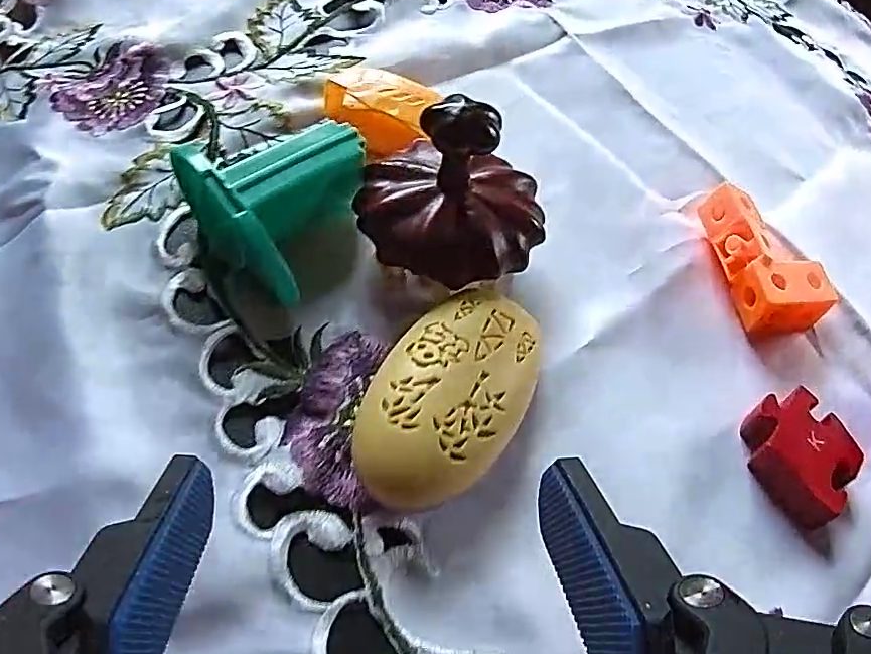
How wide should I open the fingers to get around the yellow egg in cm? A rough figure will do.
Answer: 4 cm
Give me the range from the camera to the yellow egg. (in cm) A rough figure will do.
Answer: 16 cm
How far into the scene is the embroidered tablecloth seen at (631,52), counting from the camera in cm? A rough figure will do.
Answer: 31 cm
